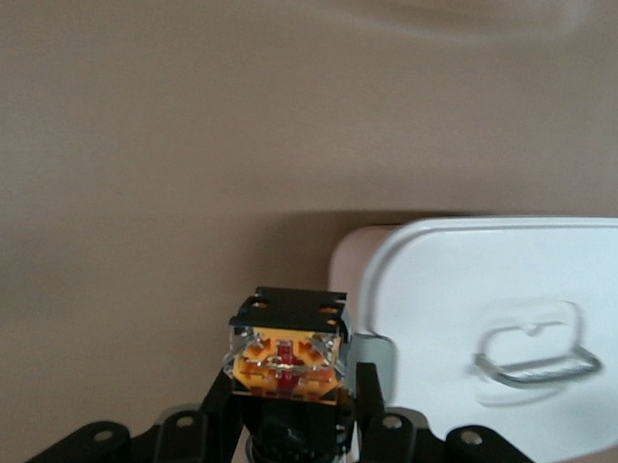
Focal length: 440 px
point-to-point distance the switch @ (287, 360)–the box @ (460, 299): 250 millimetres.
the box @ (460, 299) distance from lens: 348 millimetres.
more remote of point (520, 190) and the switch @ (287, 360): Point (520, 190).
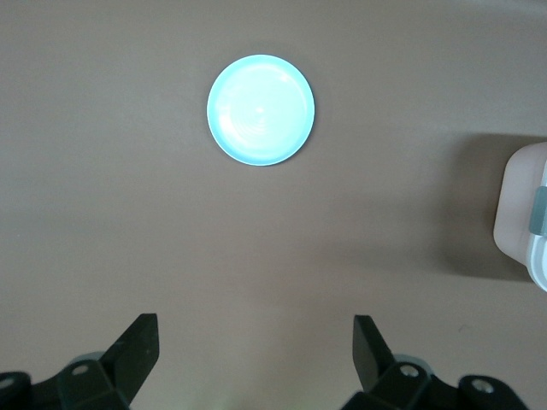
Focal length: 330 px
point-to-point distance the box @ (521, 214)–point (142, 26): 689 millimetres.
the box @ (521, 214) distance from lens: 490 millimetres.
